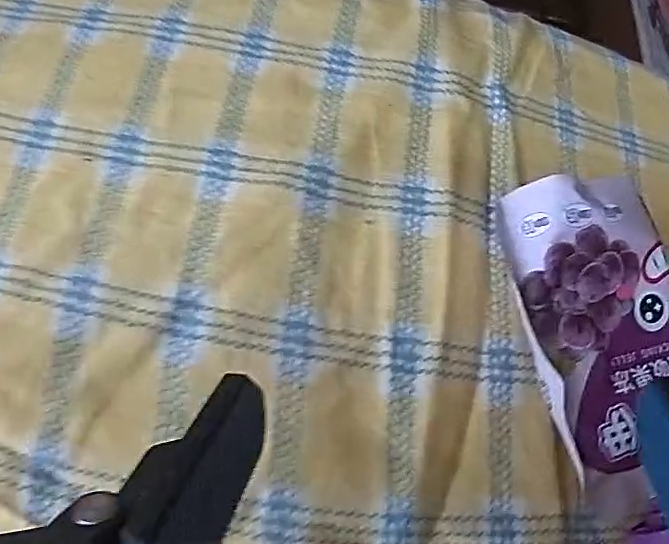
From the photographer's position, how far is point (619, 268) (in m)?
0.159

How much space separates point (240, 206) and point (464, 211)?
6.7 centimetres

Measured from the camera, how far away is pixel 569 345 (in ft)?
0.499

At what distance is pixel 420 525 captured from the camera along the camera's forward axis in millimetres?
146

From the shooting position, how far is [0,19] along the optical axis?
0.592ft

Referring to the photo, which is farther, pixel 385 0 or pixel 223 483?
pixel 385 0

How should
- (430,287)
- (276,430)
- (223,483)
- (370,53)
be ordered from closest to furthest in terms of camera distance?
(223,483) < (276,430) < (430,287) < (370,53)

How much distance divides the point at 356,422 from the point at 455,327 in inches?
1.55

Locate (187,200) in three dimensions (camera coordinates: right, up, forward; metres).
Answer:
(-0.041, 0.019, 0.169)

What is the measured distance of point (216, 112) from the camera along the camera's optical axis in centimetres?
18.1

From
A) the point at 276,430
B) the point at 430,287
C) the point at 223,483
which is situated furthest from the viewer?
the point at 430,287

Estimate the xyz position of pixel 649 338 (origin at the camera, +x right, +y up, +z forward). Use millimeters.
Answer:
(88, -20, 159)

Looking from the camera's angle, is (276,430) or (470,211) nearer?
(276,430)

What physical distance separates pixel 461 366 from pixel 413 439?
0.025 m

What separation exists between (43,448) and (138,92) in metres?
0.106

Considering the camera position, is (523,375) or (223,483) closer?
(223,483)

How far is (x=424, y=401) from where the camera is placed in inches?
6.28

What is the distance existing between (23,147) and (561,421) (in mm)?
167

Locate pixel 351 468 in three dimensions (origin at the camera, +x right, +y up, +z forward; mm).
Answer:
(3, -49, 149)

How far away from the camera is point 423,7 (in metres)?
0.212

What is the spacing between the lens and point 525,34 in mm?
217

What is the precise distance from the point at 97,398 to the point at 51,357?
1.6cm

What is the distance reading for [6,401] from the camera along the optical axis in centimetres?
13.8
